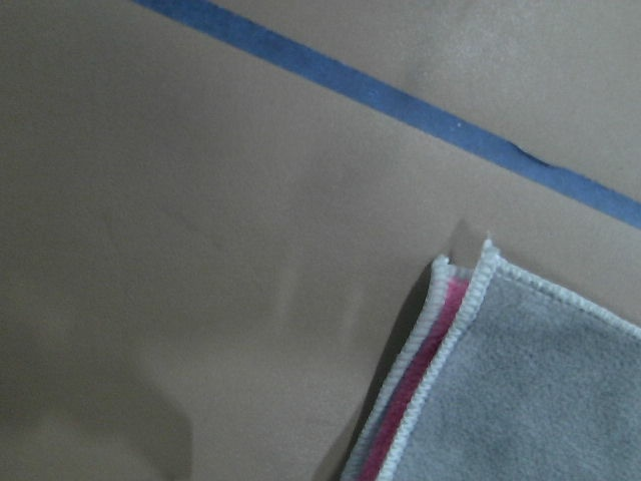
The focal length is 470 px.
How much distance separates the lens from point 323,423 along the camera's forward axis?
0.553 feet

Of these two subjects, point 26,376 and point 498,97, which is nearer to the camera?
point 26,376

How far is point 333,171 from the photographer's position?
0.537 ft

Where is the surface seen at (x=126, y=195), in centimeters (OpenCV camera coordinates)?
(-6.2, -1.5, 14.9)

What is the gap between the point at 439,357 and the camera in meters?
0.169

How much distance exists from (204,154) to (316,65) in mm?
49

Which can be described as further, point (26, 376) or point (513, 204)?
point (513, 204)

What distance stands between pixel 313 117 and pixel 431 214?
5.6cm

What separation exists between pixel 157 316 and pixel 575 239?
16.2cm

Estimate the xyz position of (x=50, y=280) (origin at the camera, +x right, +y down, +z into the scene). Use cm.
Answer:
(-8.5, 1.2, 14.6)

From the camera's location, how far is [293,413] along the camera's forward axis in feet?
0.545

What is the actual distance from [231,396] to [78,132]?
0.099 meters

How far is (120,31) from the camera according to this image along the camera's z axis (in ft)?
0.480

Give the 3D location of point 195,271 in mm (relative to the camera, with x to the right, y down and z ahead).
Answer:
(-42, 9, 156)

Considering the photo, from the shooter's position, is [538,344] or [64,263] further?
[538,344]

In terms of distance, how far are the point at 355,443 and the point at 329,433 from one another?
0.036 feet

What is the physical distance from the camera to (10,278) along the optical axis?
0.471ft

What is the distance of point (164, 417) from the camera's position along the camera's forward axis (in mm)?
156

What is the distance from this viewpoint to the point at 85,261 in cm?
14.8

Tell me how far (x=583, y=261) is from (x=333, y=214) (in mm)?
106

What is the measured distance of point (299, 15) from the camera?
158 millimetres
